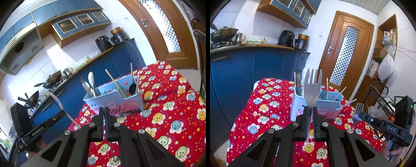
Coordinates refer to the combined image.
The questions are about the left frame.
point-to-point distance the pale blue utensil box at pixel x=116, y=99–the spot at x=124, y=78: 7.7 centimetres
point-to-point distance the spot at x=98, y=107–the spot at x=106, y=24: 168.5 centimetres
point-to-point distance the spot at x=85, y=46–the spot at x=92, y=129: 152.4 centimetres
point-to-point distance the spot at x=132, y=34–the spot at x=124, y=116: 153.8 centimetres
